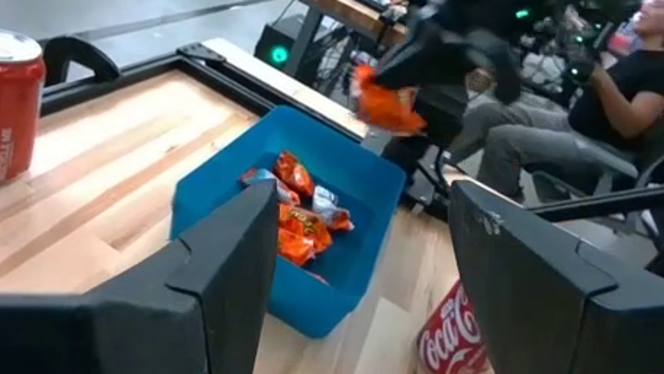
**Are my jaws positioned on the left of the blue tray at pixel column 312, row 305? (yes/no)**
No.

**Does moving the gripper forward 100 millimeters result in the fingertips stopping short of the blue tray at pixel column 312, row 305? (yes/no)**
Yes.

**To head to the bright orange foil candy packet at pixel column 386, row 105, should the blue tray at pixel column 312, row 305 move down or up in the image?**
Up.

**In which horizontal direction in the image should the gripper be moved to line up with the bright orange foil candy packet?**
Right.

